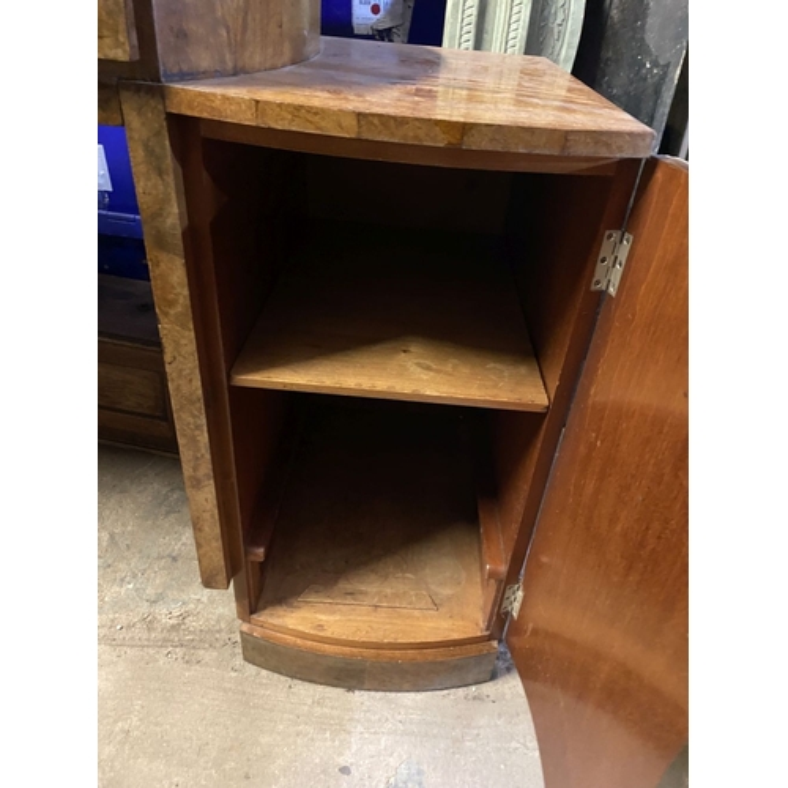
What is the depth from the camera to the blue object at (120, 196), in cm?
132.0
